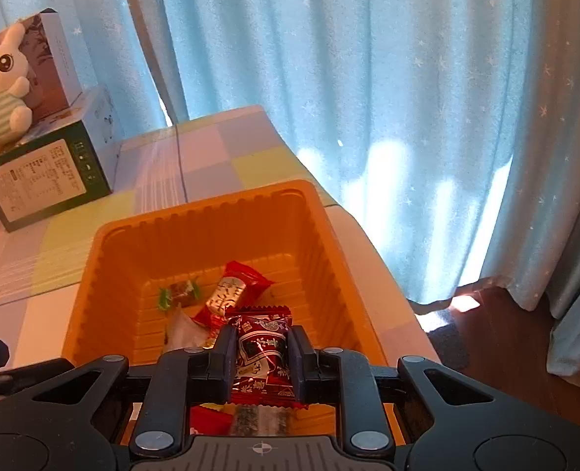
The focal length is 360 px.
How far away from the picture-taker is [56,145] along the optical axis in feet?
1.447

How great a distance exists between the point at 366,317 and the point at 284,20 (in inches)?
25.41

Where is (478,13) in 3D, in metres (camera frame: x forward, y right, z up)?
(0.584, 0.393, 0.451)

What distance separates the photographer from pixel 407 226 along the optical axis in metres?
0.963

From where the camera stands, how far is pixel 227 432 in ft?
0.740

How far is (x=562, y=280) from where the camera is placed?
99.1 centimetres

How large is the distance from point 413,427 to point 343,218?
339 millimetres

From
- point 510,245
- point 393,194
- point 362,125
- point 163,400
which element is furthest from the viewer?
point 510,245

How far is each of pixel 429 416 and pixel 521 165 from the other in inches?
40.40

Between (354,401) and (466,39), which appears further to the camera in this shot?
(466,39)

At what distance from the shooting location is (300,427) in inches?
9.27

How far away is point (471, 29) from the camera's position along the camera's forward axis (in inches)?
24.11

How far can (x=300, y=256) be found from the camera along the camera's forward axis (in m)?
0.345

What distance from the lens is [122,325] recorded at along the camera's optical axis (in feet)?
0.977

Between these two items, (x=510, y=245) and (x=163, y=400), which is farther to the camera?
(x=510, y=245)

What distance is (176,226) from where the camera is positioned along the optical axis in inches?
13.49

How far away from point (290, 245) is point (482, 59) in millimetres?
623

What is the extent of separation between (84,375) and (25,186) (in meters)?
0.524

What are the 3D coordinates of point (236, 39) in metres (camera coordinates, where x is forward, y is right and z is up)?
(0.683, -0.103, 0.406)

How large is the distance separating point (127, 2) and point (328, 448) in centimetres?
76.6

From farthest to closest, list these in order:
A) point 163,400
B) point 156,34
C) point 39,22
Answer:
1. point 156,34
2. point 39,22
3. point 163,400

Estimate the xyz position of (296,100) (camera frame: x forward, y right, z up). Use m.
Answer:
(0.767, 0.017, 0.293)

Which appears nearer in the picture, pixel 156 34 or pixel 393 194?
pixel 156 34
